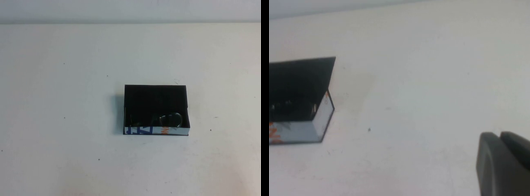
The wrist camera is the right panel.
1. Which is closest to the camera between pixel (519,70) and pixel (360,38)? Format: JSON
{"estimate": "pixel (519,70)"}
2. camera to the case at pixel (296,86) distance pls
Give it in cm. Format: JSON
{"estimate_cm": 38.8}
3. What is the distance between the camera and pixel (478,195) in cm? Format: JSON
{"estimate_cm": 26.7}
4. Please report the distance between the lens and pixel (414,91). Give it in cm. Format: JSON
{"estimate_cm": 42.1}
